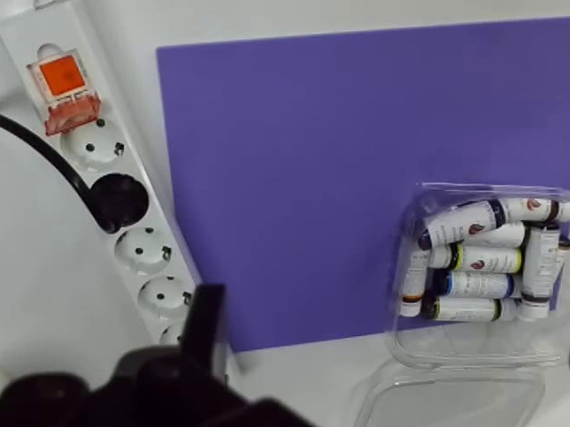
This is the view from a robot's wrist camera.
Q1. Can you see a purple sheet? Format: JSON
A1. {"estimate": true}

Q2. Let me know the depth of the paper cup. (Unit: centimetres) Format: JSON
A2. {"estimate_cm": null}

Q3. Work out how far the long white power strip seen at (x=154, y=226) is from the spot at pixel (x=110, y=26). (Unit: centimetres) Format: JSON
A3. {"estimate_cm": 13.6}

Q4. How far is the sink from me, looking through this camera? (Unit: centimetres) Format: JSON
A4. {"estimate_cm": null}

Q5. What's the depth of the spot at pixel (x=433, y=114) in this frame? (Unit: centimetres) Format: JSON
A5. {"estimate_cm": 49.0}

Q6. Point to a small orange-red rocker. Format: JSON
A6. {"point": [64, 75]}

